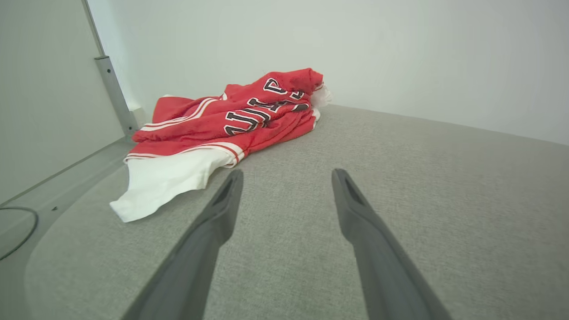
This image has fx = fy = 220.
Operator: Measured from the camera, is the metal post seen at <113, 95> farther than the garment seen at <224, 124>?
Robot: Yep
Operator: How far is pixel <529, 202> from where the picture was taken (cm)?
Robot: 23.8 cm
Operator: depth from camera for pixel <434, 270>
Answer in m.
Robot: 0.182 m
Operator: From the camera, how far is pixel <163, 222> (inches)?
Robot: 8.7 in
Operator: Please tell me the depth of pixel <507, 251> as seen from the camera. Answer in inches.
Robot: 7.6 in
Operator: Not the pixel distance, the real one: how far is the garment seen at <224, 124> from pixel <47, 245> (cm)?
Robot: 23.5 cm
